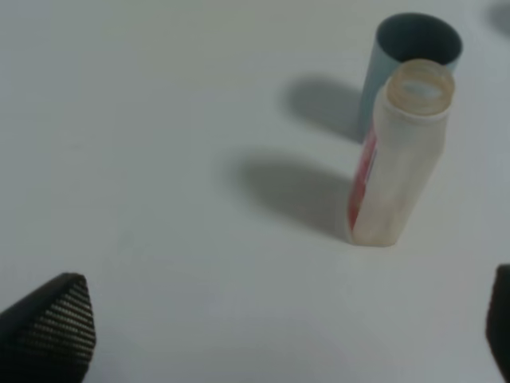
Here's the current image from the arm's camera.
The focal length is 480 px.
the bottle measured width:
49mm
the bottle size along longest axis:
146mm
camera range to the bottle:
309mm
